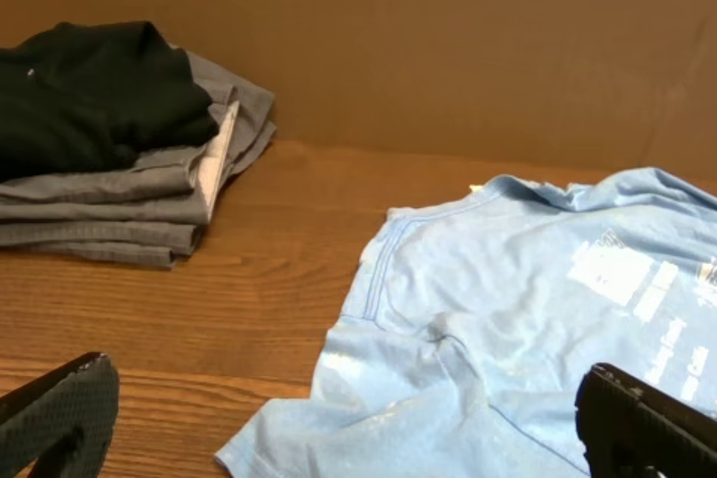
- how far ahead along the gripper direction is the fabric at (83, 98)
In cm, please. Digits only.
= 33.4
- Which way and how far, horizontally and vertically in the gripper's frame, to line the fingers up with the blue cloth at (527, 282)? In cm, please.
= 14.6 to the right, 16.0 down
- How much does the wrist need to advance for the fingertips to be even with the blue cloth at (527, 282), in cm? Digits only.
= 26.6
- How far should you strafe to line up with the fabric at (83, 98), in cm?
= 22.6 to the left
